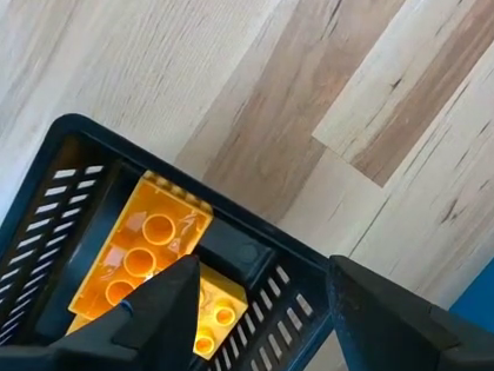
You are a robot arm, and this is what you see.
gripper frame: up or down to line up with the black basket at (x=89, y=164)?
The gripper should go up.

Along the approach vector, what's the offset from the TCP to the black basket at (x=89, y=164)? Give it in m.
The black basket at (x=89, y=164) is 0.044 meters ahead.

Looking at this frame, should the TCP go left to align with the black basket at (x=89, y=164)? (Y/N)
Y

